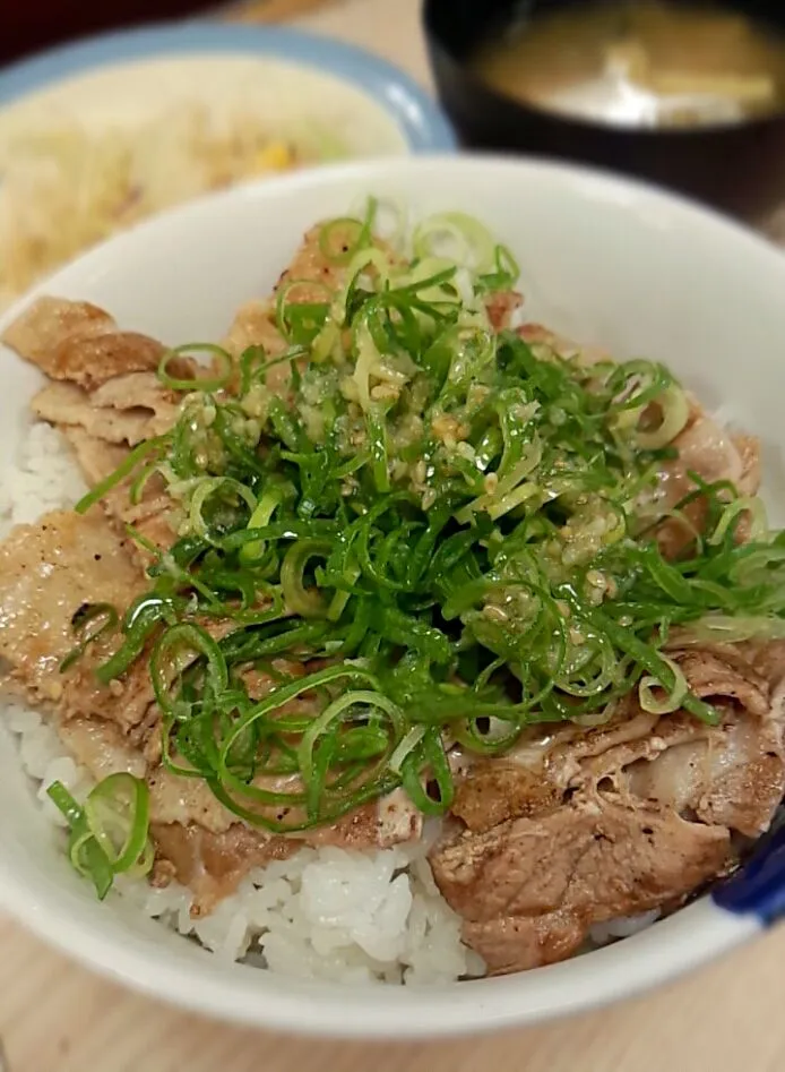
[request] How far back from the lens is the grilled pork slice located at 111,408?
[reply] 32.2 cm.
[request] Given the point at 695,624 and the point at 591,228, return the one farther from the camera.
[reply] The point at 591,228.
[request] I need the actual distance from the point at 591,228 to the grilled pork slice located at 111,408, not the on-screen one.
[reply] 11.0 cm.
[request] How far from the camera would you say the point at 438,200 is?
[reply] 35.5 cm.
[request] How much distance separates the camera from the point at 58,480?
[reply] 32.2 cm.
